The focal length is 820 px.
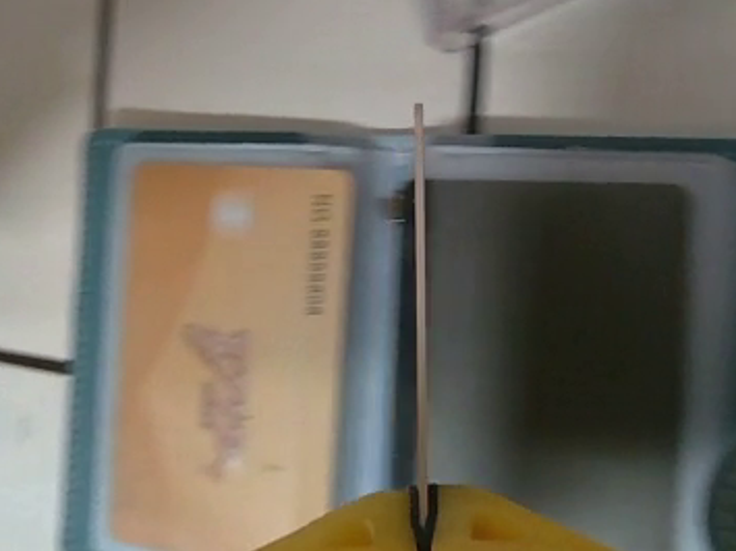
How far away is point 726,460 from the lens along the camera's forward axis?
13.8 cm

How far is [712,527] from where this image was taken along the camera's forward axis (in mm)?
137

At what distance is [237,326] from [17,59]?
0.105 m

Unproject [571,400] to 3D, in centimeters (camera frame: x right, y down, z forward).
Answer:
(3.7, 2.3, 14.7)

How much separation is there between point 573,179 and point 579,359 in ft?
0.107

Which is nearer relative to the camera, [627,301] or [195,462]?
[627,301]

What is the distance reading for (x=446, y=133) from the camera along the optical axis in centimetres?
16.8

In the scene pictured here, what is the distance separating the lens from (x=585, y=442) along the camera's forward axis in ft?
0.479

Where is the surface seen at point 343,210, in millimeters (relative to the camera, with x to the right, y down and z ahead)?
(-5, -13, 166)

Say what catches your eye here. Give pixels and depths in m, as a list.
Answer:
- card holder [575,353]: 0.146 m

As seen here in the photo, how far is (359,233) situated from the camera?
16.5 cm

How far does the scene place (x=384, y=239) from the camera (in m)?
0.163

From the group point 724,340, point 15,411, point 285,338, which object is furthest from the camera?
point 15,411

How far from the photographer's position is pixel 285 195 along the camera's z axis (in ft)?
0.562

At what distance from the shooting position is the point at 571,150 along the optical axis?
150 millimetres

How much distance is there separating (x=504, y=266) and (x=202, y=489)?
0.083m

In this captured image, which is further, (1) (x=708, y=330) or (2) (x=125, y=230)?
(2) (x=125, y=230)

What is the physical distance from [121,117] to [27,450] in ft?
0.301
